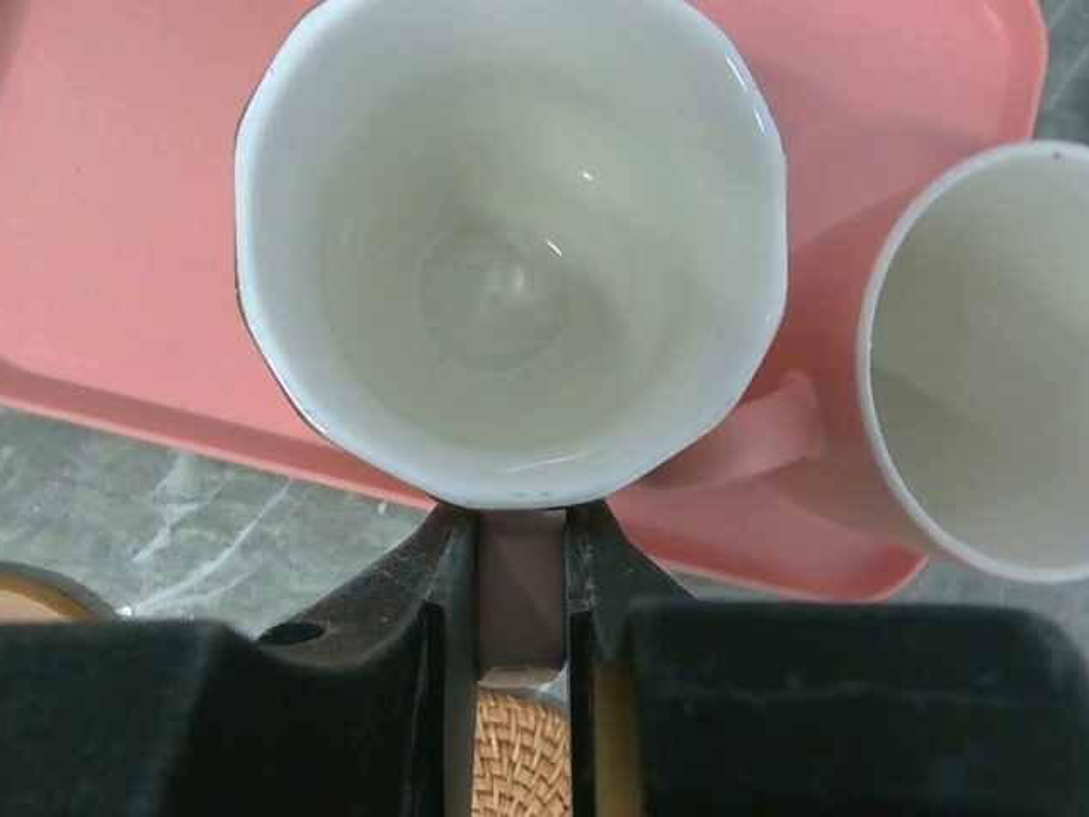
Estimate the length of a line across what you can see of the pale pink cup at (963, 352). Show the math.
Actual size ≈ 7.9 cm
Edges: (912, 549), (1017, 146)
Size in pixels = √((1017 − 912)² + (549 − 146)²) = 416 px
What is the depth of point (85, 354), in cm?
19.8
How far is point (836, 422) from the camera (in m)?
0.14
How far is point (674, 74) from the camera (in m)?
0.11
